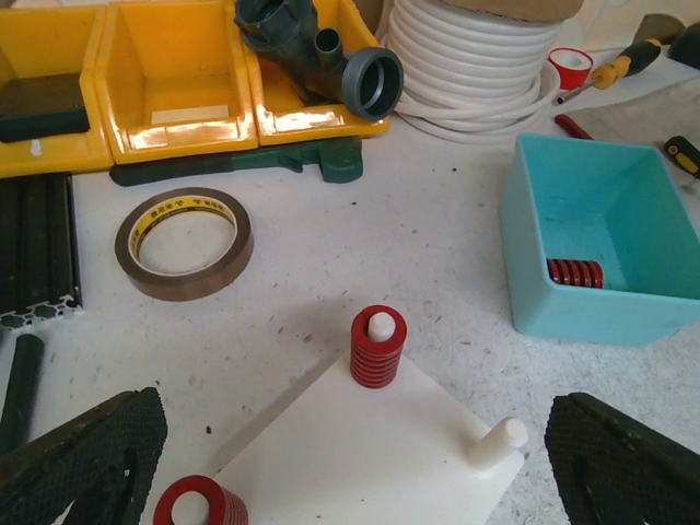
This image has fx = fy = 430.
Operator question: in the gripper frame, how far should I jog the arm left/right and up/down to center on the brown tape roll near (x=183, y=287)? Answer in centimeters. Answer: left 12.3, down 6.8
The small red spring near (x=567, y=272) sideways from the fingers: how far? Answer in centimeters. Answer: right 14.5
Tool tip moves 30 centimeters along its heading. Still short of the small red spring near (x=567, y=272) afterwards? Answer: No
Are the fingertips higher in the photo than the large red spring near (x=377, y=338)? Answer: No
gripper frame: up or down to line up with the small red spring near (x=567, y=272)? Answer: down
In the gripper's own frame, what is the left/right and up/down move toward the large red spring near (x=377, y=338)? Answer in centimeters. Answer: right 0.9, down 5.9
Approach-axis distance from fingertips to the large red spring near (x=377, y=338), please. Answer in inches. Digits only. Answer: 4.6
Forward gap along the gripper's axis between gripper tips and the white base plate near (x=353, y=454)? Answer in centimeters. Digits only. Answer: 10.4
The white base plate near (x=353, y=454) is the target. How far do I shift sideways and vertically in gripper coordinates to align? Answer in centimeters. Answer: left 0.4, down 13.2
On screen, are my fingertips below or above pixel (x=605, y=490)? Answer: Above
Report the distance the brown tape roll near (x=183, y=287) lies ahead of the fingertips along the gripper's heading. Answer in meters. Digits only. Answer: 0.187
